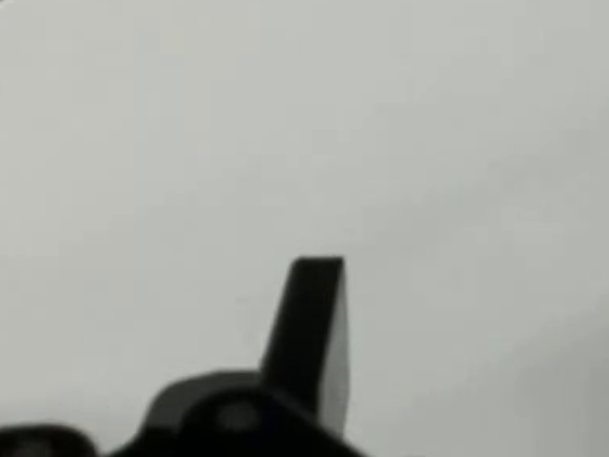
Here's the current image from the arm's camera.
(1) depth from camera for pixel [312, 380]
(Unit: meters) Tell me briefly.
Solution: Around 0.127 m.
(2) How distant is pixel [573, 230] from pixel [95, 381] (meters)? Tell me briefly.
Solution: About 0.164 m, straight-line.
(3) Kindly provide the distance between pixel [467, 380] and pixel [312, 380]. (Unit: meters) Tell me briefly.
Solution: Straight line: 0.257 m.
(4) Pixel [95, 381] — depth (meters)? Answer in a sentence.
Solution: Pixel [95, 381] sits about 0.396 m away.
(5) For this image, determine the depth of pixel [573, 230]. (Unit: meters) Tell me briefly.
Solution: Close to 0.349 m.
(6) Range to pixel [385, 373] (meters)? Answer in a sentence.
Solution: The camera is 0.380 m from pixel [385, 373].
(7) Depth to pixel [467, 380], please. (Unit: meters) Answer in a sentence.
Solution: I'd say 0.377 m.
(8) From the camera, how far is pixel [233, 223] (meters)? Tell me briefly.
Solution: About 0.365 m from the camera.
